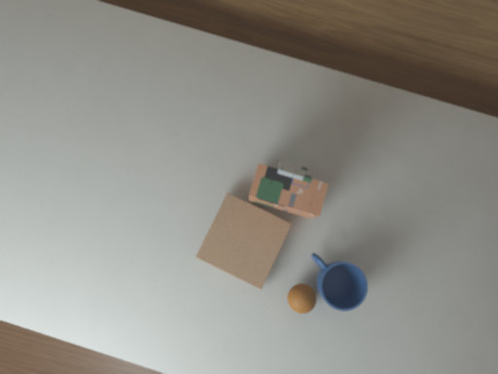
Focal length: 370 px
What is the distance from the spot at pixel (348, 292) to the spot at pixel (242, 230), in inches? 10 inches
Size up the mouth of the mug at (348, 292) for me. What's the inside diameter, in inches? 3 inches
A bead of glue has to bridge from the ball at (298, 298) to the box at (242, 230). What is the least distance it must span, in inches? 2 inches
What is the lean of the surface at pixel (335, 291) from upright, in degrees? 90°
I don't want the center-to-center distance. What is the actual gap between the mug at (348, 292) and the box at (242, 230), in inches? 2 inches
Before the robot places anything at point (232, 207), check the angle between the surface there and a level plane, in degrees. 0°
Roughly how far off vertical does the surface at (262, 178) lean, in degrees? 90°
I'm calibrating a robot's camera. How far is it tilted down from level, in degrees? 83°
